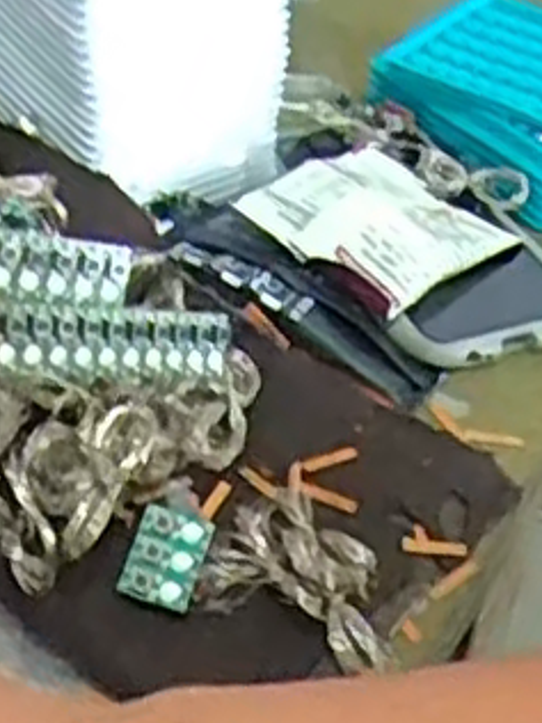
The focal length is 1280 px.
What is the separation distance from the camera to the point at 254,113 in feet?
1.811

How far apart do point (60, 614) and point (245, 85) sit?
9.88 inches

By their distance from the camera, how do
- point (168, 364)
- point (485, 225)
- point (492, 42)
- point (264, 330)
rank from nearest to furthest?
point (168, 364) → point (264, 330) → point (485, 225) → point (492, 42)

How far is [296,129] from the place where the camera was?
594mm

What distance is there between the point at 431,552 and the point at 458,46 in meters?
0.307

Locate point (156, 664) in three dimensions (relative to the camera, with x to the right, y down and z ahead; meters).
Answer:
(-0.035, 0.093, 0.386)

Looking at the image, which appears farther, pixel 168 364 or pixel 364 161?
pixel 364 161

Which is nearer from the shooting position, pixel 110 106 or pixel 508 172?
pixel 110 106

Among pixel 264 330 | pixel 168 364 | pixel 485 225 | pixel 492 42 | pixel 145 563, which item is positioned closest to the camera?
pixel 145 563

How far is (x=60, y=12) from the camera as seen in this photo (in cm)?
50.6

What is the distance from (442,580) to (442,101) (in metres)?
0.268

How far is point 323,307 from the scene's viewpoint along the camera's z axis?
0.504 meters

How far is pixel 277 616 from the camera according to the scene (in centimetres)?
38.8

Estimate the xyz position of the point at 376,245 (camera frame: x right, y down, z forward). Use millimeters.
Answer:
(42, -46, 522)

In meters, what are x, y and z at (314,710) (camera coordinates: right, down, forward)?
(0.011, 0.084, 0.305)

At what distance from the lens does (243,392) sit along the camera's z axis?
0.468 m

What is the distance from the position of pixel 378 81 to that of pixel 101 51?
0.169 meters

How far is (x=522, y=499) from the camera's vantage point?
1.495ft

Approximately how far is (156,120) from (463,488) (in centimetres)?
19.7

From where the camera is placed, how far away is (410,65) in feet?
2.028

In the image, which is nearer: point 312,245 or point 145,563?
point 145,563

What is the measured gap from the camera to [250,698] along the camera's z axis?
307 mm

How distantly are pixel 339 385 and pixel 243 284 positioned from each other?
0.196 ft
